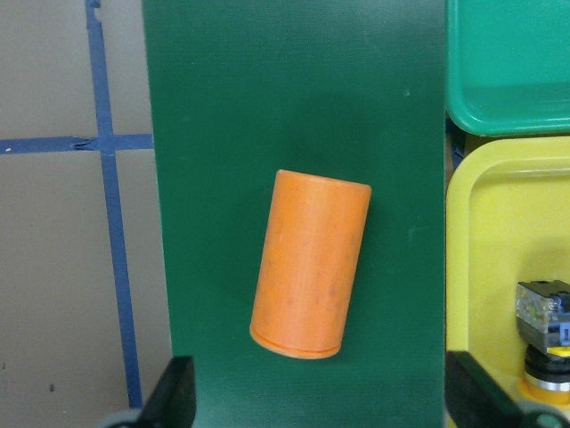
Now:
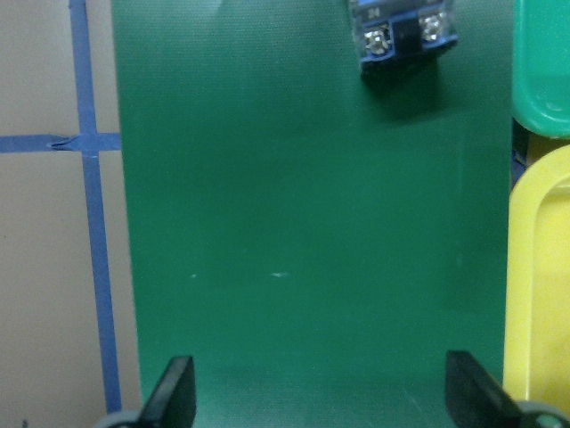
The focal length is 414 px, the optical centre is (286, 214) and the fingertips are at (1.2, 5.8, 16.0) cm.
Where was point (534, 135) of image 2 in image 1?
[469, 135]
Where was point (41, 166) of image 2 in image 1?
[64, 163]
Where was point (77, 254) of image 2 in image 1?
[97, 239]
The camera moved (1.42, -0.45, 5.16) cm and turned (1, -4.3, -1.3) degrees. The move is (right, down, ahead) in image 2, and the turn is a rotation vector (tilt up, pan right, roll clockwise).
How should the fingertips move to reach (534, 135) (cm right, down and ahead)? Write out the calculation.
Same point in image 1: (469, 135)
Lens distortion: small, but the parallax is too slight for a reliable depth
Depth by eye ~ 21.6 cm
Right of the camera = (x - centre x) * depth / focal length = (534 - 286) * 21.6 / 414 = 12.9 cm
Down from the camera = (y - centre y) * depth / focal length = (135 - 214) * 21.6 / 414 = -4.1 cm
From the fingertips = (right, down, depth) - fingertips = (12.9, -4.1, 21.6) - (1.2, 5.8, 16.0) = (11.7, -9.9, 5.6) cm
Between the fingers? no
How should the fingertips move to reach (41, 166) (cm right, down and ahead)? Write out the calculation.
Same point in image 1: (64, 163)
Lens distortion: small
Without the rotation = (64, 163) rotated by (-1, 4.3, 1.3) degrees = (104, 168)
Parallax in x = 104 - 41 = 63 px
Pixels from centre = 104 - 286 = -182 px
Depth = (focal length * move right - pixels from centre * move ahead) / parallax = (414 * 1.42 - (-182) * 5.16) / 63 = (587.88 - (-939.12)) / 63 = 1527 / 63 = 24.2 cm
Right of the camera = (x - centre x) * depth / focal length = (41 - 286) * 24.2 / 414 = -14.3 cm
Down from the camera = (y - centre y) * depth / focal length = (166 - 214) * 24.2 / 414 = -2.8 cm
From the fingertips = (right, down, depth) - fingertips = (-14.3, -2.8, 24.2) - (1.2, 5.8, 16.0) = (-15.5, -8.6, 8.2) cm
Between the fingers? no
